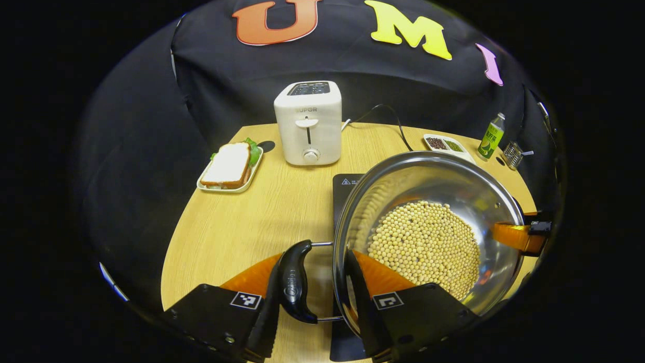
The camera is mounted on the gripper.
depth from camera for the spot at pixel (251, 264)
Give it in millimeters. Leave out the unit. 193
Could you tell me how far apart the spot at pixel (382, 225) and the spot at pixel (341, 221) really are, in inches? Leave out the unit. 3.2
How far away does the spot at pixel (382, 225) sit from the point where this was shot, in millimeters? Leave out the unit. 185
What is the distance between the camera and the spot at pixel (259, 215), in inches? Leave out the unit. 9.9
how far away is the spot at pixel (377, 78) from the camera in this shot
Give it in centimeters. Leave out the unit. 42.8
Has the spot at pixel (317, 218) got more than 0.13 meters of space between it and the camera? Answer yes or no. Yes.
